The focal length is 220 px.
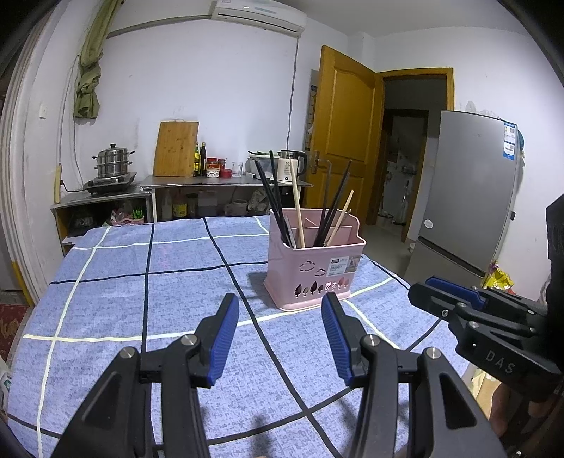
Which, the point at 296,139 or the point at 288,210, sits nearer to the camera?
the point at 288,210

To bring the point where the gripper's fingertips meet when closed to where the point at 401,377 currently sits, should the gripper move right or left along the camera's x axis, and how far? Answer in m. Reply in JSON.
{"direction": "right", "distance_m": 0.047}

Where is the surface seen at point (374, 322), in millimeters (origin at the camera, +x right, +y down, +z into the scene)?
(156, 131, 313)

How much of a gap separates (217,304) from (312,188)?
4.933 feet

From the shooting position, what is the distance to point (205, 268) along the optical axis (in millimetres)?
405

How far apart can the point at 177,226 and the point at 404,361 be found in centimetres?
62.8

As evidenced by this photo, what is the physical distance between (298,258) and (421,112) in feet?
10.72

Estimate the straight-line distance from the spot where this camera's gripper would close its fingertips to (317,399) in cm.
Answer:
15.5

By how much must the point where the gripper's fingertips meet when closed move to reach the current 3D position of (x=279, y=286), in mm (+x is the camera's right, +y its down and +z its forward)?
(1, 35, 204)

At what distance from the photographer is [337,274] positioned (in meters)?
0.34

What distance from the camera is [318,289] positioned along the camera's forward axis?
0.34 metres

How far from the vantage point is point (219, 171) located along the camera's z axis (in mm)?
1553

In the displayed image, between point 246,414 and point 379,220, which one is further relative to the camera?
point 379,220

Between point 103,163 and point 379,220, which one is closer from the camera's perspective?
point 103,163

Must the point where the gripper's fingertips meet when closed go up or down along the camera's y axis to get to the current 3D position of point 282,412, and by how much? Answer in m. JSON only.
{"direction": "down", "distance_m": 0.141}

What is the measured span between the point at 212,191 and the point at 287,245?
1423 mm

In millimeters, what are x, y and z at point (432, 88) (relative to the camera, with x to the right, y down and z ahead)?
(2105, -2111, 1822)

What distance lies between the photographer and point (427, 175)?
2.32 meters

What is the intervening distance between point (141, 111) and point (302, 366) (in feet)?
5.98

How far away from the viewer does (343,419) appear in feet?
0.53

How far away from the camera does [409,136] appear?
2707mm

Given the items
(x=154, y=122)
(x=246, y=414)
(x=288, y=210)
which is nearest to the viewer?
(x=246, y=414)

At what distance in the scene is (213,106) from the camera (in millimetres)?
1407

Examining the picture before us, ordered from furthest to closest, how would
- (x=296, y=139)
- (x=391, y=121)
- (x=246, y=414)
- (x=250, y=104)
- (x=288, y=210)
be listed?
(x=391, y=121), (x=296, y=139), (x=250, y=104), (x=288, y=210), (x=246, y=414)

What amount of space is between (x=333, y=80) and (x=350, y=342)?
189.5cm

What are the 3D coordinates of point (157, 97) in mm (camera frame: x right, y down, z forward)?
(-921, -1099, 1180)

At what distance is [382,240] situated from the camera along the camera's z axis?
2756 mm
